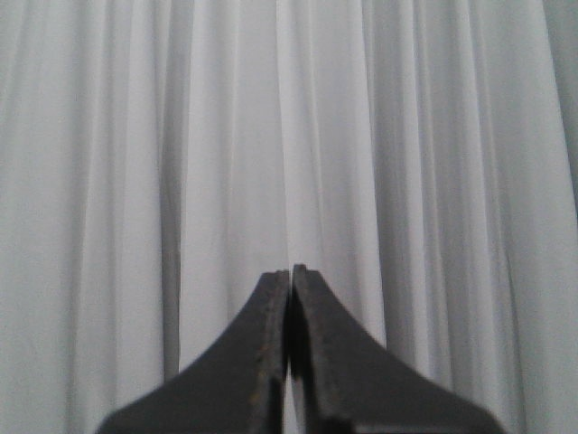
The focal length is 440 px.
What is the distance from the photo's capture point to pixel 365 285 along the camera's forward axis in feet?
2.35

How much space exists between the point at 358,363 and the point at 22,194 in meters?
0.82

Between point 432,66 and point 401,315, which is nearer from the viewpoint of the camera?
point 401,315

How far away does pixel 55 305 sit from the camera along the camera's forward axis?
71.6cm

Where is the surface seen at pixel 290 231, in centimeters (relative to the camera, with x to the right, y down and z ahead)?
(0.1, 5.6, 73.1)

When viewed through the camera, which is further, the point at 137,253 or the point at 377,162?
the point at 377,162

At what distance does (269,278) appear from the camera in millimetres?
118

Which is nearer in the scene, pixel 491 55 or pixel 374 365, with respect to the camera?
pixel 374 365

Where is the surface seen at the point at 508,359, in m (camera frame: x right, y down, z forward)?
(0.350, 0.260, 0.716)

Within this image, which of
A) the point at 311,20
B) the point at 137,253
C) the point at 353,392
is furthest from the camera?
the point at 311,20

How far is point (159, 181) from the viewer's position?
77.2 centimetres

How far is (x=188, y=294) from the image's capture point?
69.8cm

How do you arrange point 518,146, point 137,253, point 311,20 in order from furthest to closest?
point 311,20, point 518,146, point 137,253

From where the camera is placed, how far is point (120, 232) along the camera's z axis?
75.2cm

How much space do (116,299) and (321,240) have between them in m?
0.35

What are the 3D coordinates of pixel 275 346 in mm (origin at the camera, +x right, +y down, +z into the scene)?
(-3, 27, 80)

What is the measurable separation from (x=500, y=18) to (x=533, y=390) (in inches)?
25.29

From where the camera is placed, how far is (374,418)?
0.06m

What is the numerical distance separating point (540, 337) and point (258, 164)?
1.764ft

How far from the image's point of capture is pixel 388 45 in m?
0.83

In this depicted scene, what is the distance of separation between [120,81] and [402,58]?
0.51 m

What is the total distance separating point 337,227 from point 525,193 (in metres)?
0.32

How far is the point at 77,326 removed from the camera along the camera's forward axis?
0.73 m
